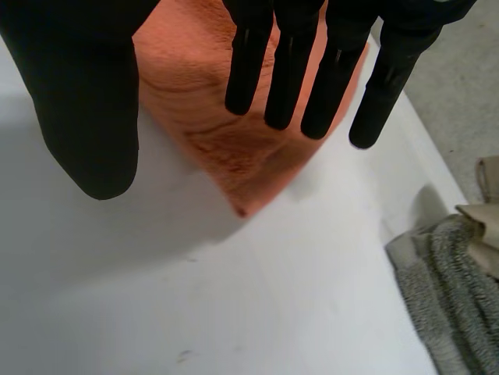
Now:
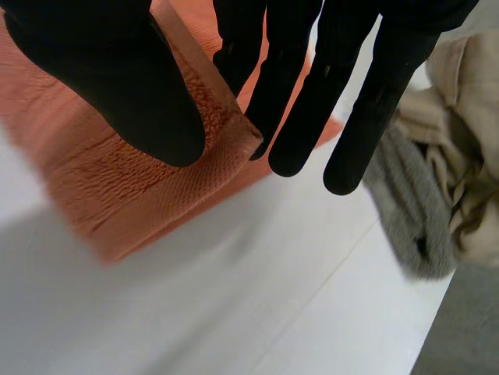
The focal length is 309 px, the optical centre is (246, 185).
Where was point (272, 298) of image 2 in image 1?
out of view
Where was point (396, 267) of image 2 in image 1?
out of view
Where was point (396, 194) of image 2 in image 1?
[474, 363]
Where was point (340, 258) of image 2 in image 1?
out of view
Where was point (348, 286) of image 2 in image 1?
out of view
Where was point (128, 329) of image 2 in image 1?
out of view
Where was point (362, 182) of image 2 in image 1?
[416, 333]
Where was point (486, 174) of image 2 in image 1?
out of view
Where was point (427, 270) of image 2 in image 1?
out of view
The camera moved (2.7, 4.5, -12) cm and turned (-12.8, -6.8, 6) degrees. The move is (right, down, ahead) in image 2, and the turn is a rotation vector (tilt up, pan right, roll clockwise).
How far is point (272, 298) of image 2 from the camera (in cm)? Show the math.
Same point in image 1: out of view, so can't triangulate
Depth by eye ≈ 23.8 cm
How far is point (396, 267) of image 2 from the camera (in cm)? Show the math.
Same point in image 1: out of view, so can't triangulate
Depth by eye ≈ 32.5 cm
